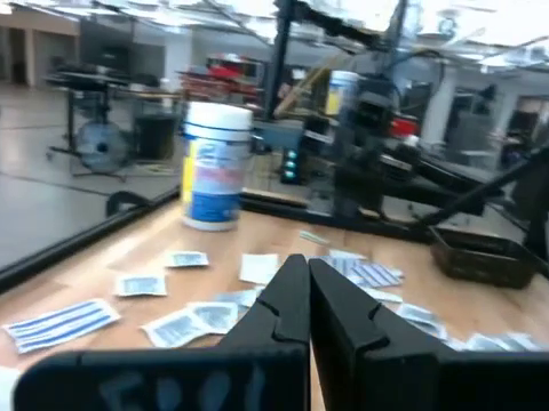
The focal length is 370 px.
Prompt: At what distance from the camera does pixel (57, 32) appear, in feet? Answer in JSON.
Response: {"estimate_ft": 13.0}

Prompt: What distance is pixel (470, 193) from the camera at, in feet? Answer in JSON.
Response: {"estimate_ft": 2.1}

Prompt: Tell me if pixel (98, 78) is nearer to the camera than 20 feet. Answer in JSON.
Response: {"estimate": true}

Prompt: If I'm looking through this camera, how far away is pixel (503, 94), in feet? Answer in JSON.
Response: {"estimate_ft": 10.1}

